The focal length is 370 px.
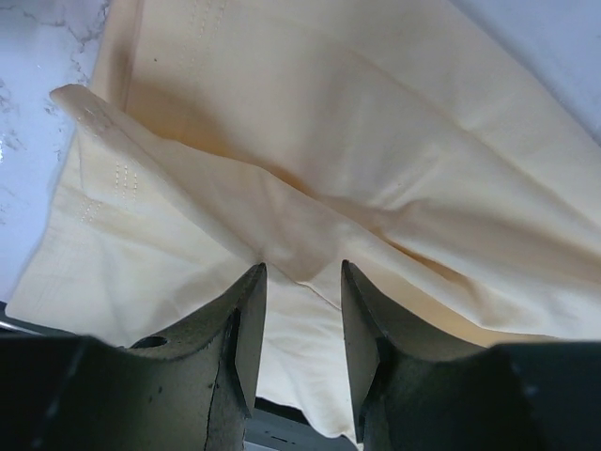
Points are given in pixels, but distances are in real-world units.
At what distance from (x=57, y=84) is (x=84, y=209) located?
6.4cm

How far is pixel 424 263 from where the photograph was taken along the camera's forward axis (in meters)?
0.164

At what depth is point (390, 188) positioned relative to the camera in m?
0.146

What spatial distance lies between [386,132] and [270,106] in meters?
0.041

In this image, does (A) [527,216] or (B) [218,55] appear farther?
(A) [527,216]

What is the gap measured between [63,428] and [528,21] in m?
0.140

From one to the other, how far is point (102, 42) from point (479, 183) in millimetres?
145

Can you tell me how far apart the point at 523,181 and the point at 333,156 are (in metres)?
0.074

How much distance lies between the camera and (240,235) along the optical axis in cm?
14.2

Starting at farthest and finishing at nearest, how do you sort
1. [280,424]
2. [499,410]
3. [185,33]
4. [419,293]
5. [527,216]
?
1. [280,424]
2. [419,293]
3. [527,216]
4. [185,33]
5. [499,410]

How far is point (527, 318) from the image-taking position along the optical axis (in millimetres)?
168

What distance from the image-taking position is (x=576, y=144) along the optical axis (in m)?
0.128

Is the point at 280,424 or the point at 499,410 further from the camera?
the point at 280,424

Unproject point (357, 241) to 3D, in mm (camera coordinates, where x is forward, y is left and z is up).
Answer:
(156, -22, -6)

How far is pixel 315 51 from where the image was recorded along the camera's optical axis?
112mm

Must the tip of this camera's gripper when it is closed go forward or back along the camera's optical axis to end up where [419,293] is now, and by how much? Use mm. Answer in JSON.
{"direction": "forward", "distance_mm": 29}

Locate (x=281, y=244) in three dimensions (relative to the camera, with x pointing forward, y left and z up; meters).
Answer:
(0.149, 0.010, -0.007)

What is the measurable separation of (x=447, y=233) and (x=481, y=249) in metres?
0.016

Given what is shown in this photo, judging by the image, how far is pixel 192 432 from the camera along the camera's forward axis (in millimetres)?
62

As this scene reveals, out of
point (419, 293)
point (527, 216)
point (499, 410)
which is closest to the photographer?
point (499, 410)

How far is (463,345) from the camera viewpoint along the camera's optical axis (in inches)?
2.93

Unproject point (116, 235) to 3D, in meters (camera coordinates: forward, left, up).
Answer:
(0.192, 0.099, -0.005)

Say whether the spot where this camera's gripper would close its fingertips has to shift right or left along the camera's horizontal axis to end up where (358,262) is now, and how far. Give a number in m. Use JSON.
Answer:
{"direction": "right", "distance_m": 0.025}

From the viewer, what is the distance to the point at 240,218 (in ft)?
0.463

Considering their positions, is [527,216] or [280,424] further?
[280,424]

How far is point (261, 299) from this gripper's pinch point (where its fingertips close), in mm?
26

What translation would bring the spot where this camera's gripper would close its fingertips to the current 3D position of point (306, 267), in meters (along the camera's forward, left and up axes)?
(0.010, -0.002, 0.001)
